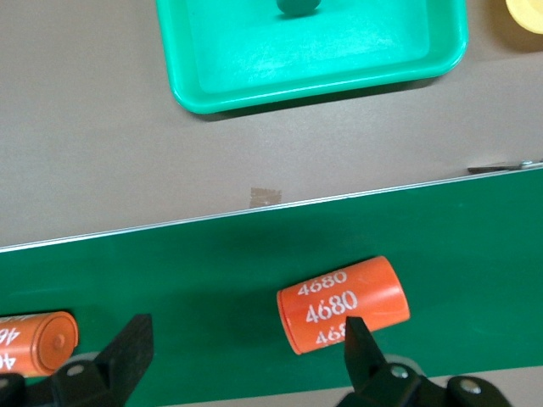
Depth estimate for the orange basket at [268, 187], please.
No orange basket in this image.
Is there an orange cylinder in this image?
Yes.
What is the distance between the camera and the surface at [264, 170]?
12.3 inches.
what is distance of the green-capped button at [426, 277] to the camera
Not in this picture.
